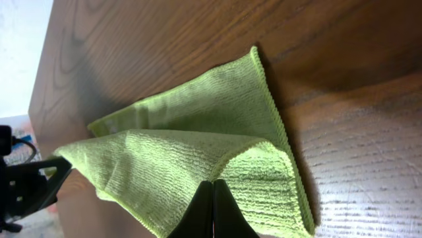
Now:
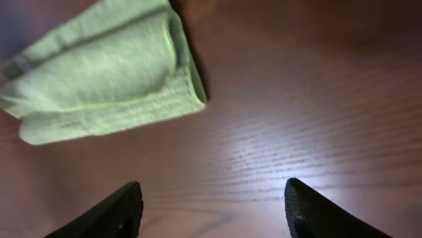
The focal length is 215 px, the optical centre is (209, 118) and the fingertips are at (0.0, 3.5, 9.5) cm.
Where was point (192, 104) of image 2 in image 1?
[295, 234]
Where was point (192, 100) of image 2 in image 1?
[297, 229]
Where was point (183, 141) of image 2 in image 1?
out of view
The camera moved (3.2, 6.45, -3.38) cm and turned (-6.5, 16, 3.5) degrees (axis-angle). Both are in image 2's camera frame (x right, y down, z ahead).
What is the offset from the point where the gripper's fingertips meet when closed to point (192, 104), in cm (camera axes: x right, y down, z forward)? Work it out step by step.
In image 1: (295, 234)
Lens distortion: small
Without the rotation = (295, 234) rotated by (6.5, -16, -3.5) degrees = (234, 195)
Disparity in y = 195 - 104 = 91 px
Pixels from centre = 195 - 118 = 77 px
Depth = (focal length × move down - pixels from centre × move ahead) / disparity = (215 × 6.45 - 77 × (-3.38)) / 91 = (1386.75 - (-260.26)) / 91 = 1647.01 / 91 = 18.1 cm
Right of the camera = (x - centre x) × depth / focal length = (192 - 209) × 18.1 / 215 = -1.4 cm
Down from the camera = (y - centre y) × depth / focal length = (104 - 118) × 18.1 / 215 = -1.2 cm
From the fingertips = (right, down, depth) - fingertips = (-1.4, -1.2, 18.1) - (0.0, 3.5, 9.5) = (-1.4, -4.7, 8.6) cm
Between the fingers? no
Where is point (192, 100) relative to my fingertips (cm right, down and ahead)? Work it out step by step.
In image 1: (297, 229)
Lens distortion: small
Without the rotation = (297, 229) rotated by (6.5, -16, -3.5) degrees = (235, 190)
Disparity in y = 190 - 100 = 90 px
Pixels from centre = 190 - 118 = 72 px
Depth = (focal length × move down - pixels from centre × move ahead) / disparity = (215 × 6.45 - 72 × (-3.38)) / 90 = (1386.75 - (-243.36)) / 90 = 1630.11 / 90 = 18.1 cm
Right of the camera = (x - centre x) × depth / focal length = (192 - 209) × 18.1 / 215 = -1.4 cm
Down from the camera = (y - centre y) × depth / focal length = (100 - 118) × 18.1 / 215 = -1.5 cm
From the fingertips = (right, down, depth) - fingertips = (-1.4, -1.5, 18.1) - (0.0, 3.5, 9.5) = (-1.4, -5.0, 8.6) cm
Between the fingers? no
